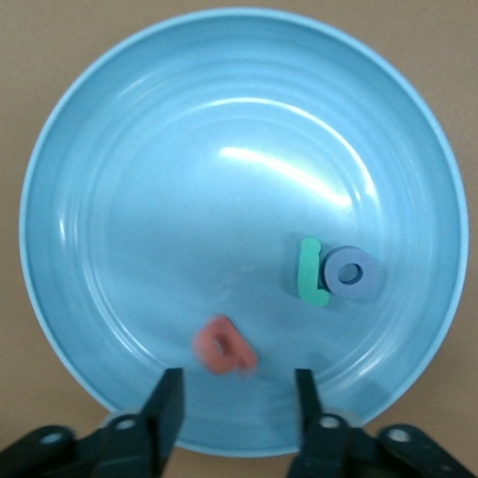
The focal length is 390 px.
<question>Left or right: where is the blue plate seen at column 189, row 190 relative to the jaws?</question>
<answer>left</answer>
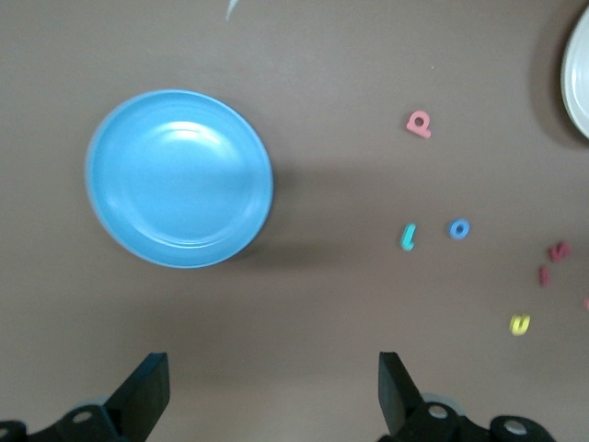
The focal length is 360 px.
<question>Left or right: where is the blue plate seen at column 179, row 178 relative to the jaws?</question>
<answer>left</answer>
